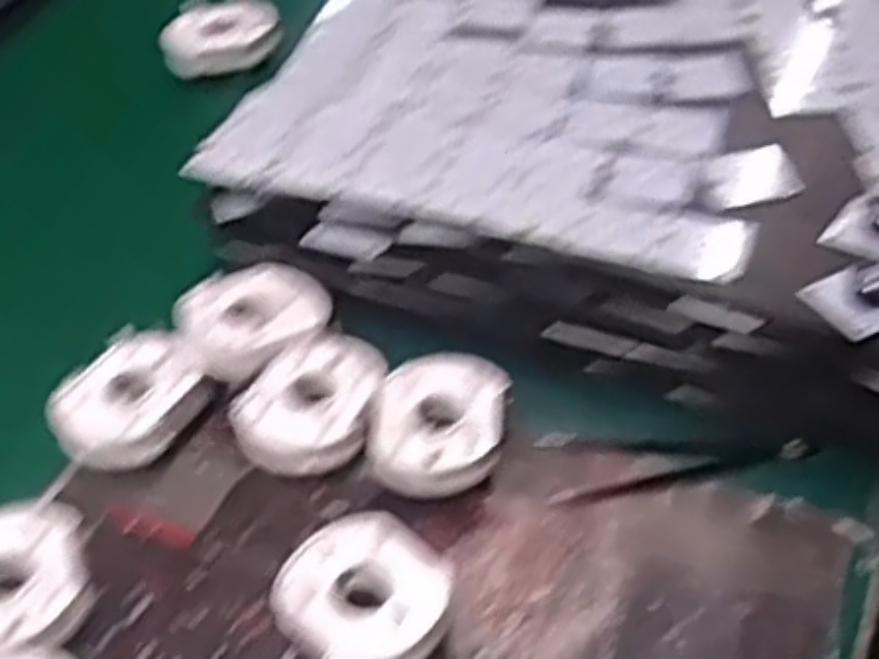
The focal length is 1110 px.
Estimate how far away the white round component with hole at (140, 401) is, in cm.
56.0
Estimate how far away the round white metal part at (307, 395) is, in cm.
55.5
